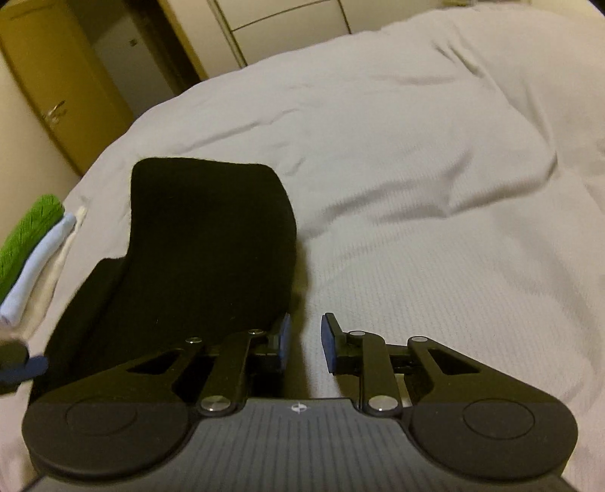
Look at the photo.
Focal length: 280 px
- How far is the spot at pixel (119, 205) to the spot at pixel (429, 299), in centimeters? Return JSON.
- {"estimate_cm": 49.6}
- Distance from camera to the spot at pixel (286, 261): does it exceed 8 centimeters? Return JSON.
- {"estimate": true}
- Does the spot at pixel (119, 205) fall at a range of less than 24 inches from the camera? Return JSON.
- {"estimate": true}
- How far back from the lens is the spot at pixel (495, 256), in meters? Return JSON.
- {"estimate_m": 0.160}
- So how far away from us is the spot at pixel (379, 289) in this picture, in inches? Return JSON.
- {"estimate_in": 7.1}
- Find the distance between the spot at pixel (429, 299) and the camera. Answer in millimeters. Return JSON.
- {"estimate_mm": 160}
